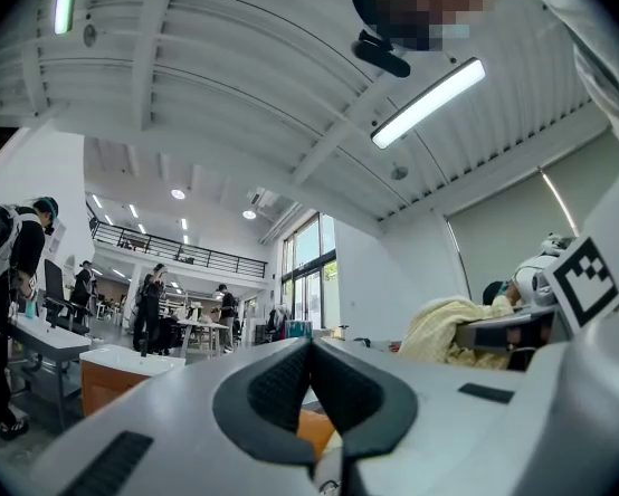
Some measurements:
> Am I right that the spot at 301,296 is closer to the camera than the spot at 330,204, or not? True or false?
false
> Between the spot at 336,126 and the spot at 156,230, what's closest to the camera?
the spot at 336,126
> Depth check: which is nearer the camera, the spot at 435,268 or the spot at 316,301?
the spot at 435,268
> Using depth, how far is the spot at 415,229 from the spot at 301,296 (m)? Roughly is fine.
4.2 m
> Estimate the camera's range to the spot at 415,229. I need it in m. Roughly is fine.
2.7 m
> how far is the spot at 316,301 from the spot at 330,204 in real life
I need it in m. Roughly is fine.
3.4 m
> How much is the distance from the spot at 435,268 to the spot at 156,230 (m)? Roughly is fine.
8.7 m
